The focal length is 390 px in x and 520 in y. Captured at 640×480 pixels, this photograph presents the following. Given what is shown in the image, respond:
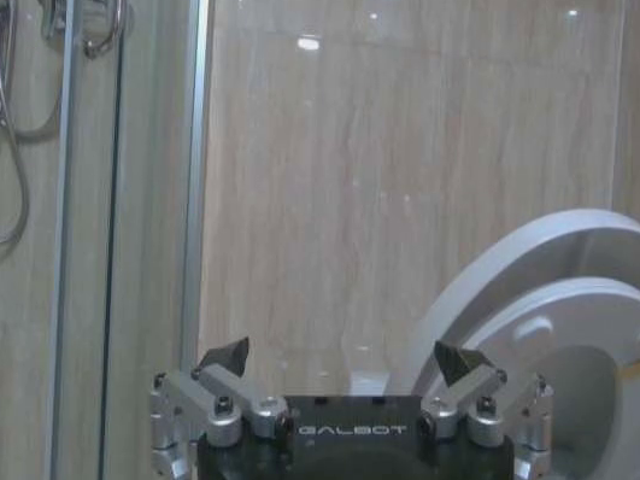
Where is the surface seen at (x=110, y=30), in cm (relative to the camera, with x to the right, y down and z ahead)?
(-31.3, -23.4, 57.4)

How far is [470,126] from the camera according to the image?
99.5 cm

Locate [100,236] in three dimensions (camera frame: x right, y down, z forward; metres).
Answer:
(-0.314, -0.004, 0.557)

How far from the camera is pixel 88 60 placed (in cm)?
55.6

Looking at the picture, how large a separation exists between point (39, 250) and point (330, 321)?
2.389 feet

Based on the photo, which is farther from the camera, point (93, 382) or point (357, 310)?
point (357, 310)

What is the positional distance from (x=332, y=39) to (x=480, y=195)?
48.8 cm

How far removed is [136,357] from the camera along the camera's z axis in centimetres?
73.9

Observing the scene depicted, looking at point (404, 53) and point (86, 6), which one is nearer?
point (86, 6)

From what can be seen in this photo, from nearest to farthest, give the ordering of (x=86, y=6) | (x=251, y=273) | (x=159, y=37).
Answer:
(x=86, y=6)
(x=159, y=37)
(x=251, y=273)

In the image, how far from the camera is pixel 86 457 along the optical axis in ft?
1.952

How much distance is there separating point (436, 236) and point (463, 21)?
0.427 m

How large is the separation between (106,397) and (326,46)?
2.455ft

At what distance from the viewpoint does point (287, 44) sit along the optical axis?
38.29 inches

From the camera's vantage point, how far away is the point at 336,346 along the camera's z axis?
37.84 inches

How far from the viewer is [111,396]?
0.650 metres

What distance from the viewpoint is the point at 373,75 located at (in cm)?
98.2

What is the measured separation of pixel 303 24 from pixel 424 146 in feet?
1.273

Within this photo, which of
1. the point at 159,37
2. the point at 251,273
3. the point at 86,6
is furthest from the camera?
the point at 251,273

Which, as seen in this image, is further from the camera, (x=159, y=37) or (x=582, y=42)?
(x=582, y=42)

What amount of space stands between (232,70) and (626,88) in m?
1.024

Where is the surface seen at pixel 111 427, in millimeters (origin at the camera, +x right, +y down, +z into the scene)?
(-354, 238, 665)

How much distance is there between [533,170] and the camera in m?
1.003
